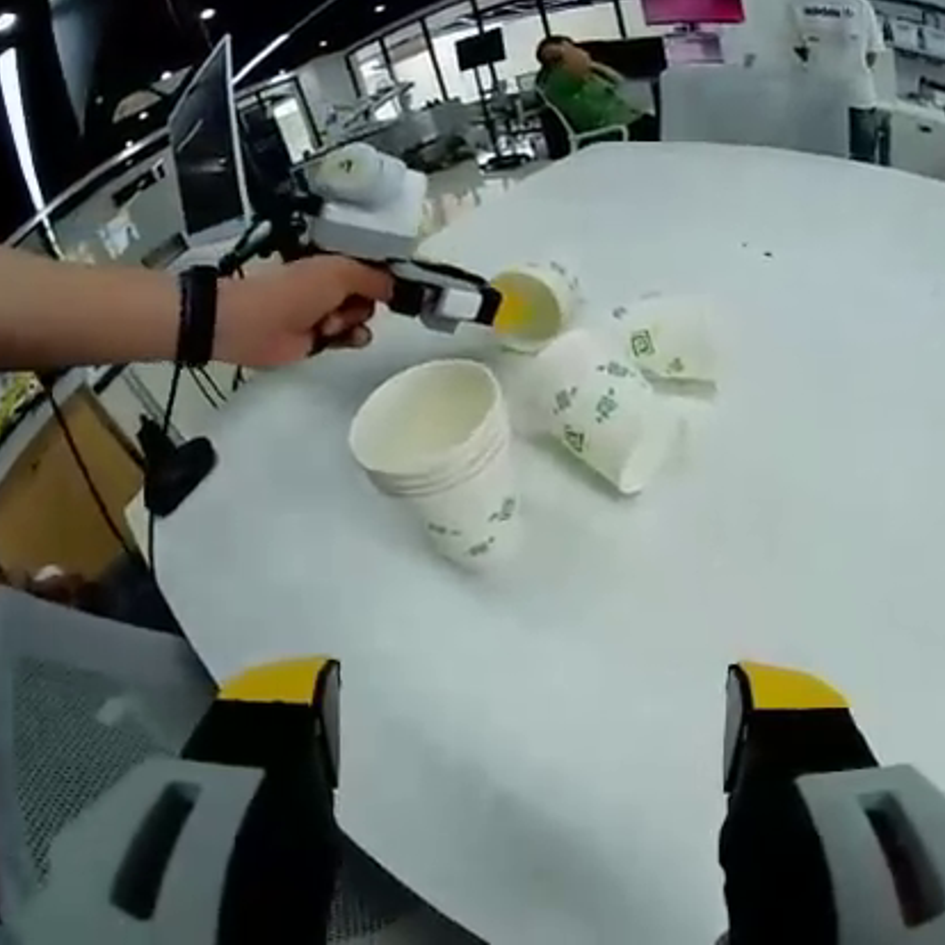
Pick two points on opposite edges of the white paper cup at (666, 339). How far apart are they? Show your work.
Physical size ≈ 5.5 cm
Edges: (666, 297), (666, 377)
Apparent size = 377 - 297 = 80 px
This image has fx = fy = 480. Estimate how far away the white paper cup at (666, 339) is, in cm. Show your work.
Depth = focal length × physical size / apparent size = 480 × 5.5 / 80 = 33.0 cm
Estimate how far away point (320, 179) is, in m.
0.260
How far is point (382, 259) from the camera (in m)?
0.299
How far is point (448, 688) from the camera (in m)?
0.217
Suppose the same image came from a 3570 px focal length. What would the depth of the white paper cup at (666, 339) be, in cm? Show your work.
Depth = focal length × physical size / apparent size = 3570 × 5.5 / 80 = 245.4 cm
